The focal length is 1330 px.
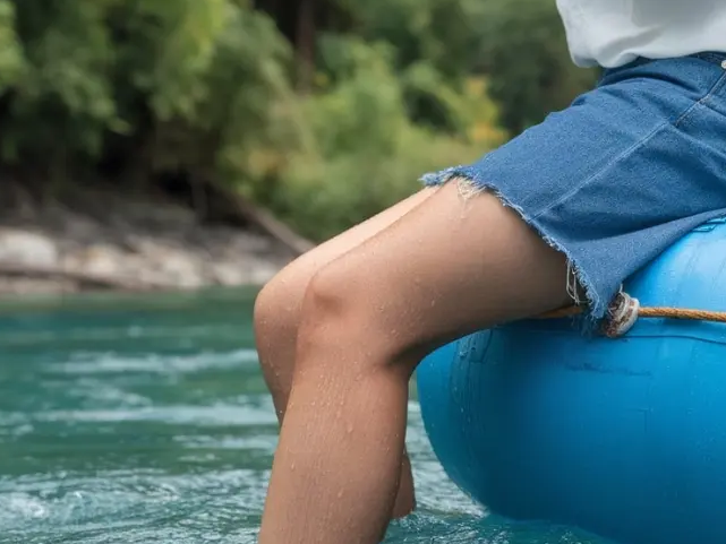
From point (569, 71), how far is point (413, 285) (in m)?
28.3

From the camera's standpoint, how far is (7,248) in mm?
11537

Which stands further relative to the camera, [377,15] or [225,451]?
[377,15]

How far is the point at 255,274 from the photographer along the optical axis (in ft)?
43.1

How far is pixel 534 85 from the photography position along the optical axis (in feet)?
98.0

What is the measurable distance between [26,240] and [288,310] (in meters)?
10.1

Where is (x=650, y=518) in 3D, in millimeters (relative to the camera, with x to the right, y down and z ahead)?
(388, 333, 1773)

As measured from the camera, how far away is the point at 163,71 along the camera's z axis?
15.0 metres

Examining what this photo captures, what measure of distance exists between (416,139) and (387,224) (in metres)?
18.1

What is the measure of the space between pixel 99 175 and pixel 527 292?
1575 centimetres

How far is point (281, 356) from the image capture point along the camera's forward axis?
2084mm

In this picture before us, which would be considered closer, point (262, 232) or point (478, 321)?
point (478, 321)

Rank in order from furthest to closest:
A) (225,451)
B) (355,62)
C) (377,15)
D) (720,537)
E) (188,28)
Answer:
(377,15) → (355,62) → (188,28) → (225,451) → (720,537)

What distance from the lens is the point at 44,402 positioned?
415 centimetres

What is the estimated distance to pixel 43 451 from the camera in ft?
10.5

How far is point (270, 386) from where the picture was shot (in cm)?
214

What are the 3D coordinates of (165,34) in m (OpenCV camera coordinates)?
(-2.17, -2.63, 14.89)

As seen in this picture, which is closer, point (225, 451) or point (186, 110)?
point (225, 451)

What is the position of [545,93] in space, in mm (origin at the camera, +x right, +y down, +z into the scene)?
(4114, -4041, 29887)

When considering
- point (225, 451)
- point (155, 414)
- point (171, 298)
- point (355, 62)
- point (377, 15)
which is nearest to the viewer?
point (225, 451)

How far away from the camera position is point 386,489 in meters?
1.71

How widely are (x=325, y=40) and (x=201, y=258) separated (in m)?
8.01

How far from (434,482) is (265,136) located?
46.6 ft
